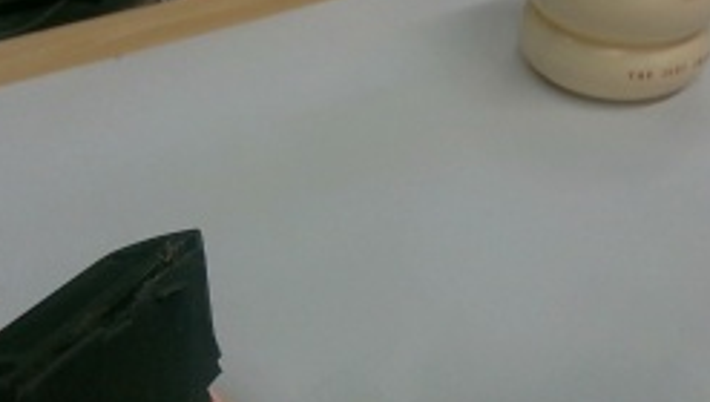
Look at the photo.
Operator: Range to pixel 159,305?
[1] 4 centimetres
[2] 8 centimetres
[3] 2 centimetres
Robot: 2
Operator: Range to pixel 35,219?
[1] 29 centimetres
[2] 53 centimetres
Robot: 1
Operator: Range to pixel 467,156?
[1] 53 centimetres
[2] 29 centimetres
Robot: 2
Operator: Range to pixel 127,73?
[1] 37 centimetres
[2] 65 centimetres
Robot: 1
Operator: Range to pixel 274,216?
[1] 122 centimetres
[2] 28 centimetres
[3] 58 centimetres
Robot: 2
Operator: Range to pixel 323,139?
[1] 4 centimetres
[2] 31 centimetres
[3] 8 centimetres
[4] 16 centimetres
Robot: 2
